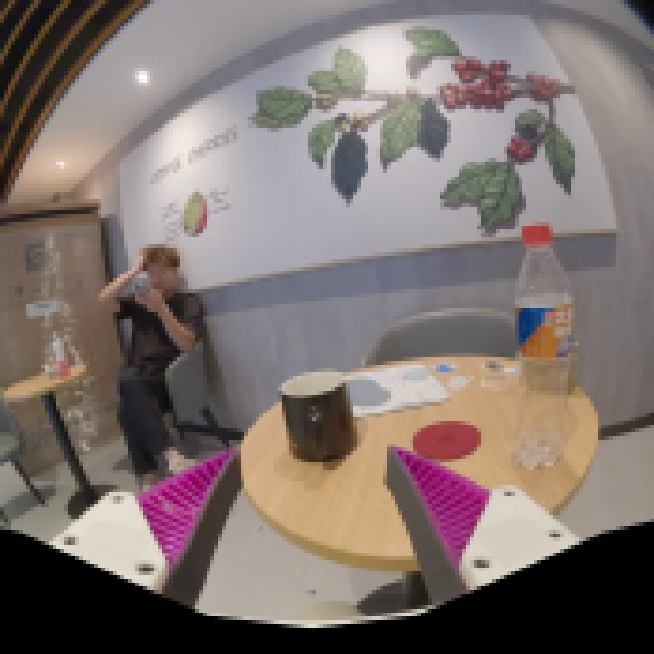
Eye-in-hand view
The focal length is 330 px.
So how far away from us is the grey chair at [452, 336] in this picture? (Unit: metres) Just the number. -> 1.30
At which pixel can you see a dark cup, and how far away, in metres? -> [317, 415], 0.38 m
Determine the distance from the leaf mural at [419, 118] to point [216, 415]. (Unit: metres) Just the number. -> 2.21
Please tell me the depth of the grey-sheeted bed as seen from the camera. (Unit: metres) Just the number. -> Not in this picture.
the round wooden table at [362, 505] further than 0.4 m from cam -> No.
